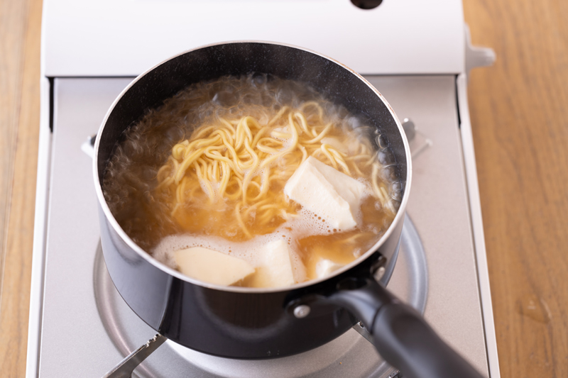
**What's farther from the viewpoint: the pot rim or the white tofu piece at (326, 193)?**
the white tofu piece

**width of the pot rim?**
17.0 centimetres

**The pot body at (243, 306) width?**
17.9 centimetres

